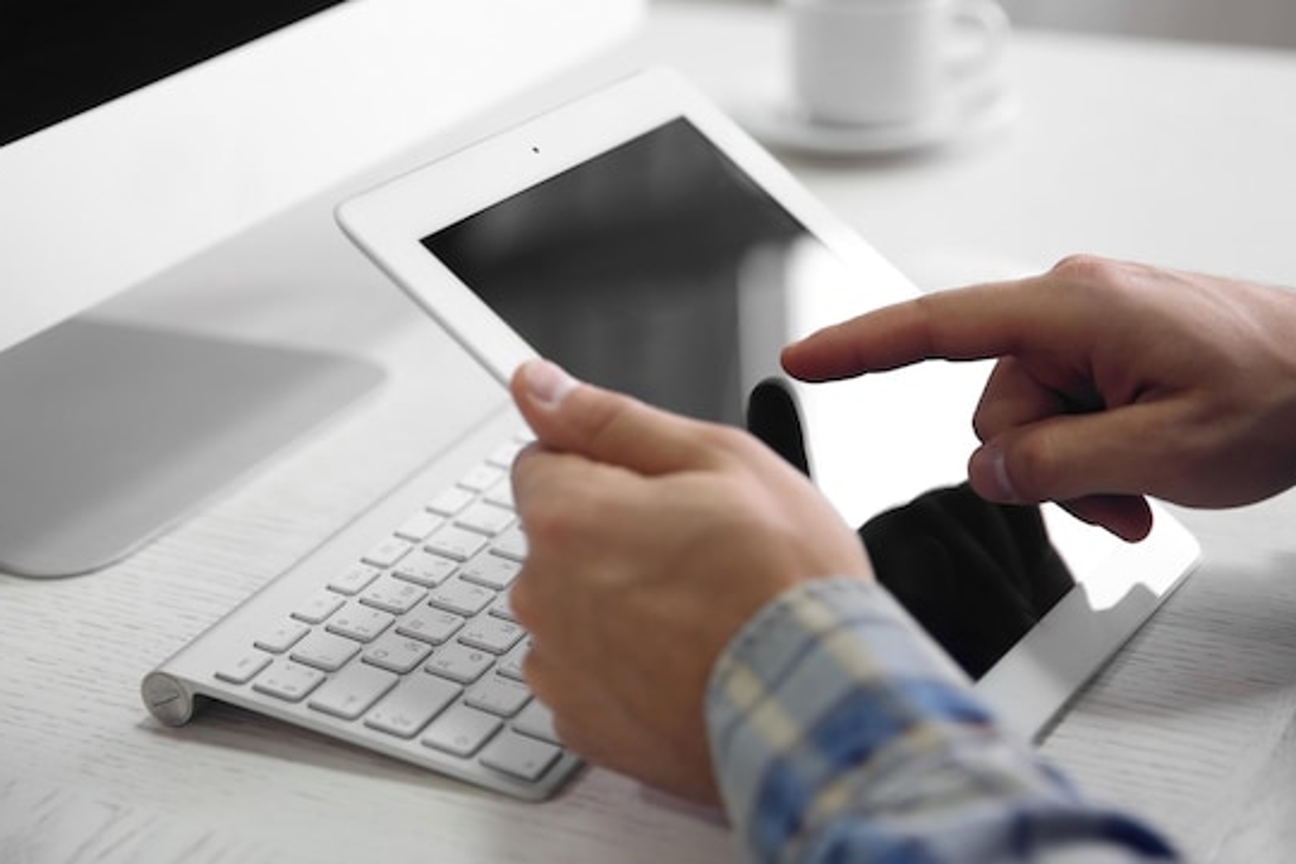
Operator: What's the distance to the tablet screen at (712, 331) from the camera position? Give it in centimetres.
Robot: About 75.6 centimetres.
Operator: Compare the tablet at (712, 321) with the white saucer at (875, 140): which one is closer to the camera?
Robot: The tablet.
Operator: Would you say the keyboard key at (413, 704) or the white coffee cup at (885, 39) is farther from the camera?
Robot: The white coffee cup.
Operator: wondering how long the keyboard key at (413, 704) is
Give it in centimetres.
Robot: About 2.5 centimetres.
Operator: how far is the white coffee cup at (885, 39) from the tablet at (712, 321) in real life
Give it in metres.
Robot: About 0.359 metres.
